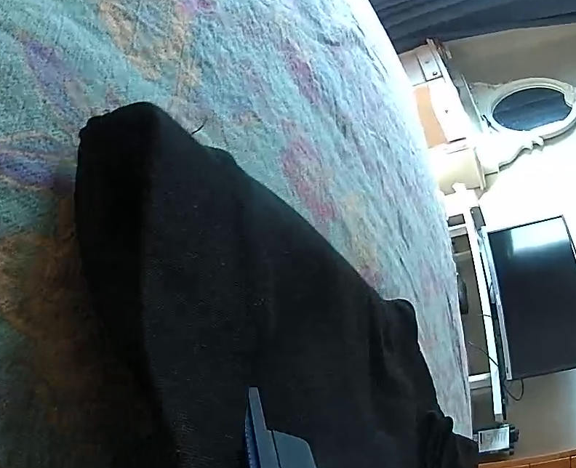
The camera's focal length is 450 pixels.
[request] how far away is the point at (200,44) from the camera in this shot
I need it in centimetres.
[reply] Its depth is about 21.2 cm.
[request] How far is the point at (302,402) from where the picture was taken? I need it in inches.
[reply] 6.3 in, roughly.
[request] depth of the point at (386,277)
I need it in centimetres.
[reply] Looks like 42.1 cm.
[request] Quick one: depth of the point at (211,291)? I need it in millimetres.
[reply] Close to 115 mm.
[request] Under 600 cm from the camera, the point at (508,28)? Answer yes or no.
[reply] yes
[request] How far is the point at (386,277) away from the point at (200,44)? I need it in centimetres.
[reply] They're about 28.5 cm apart.
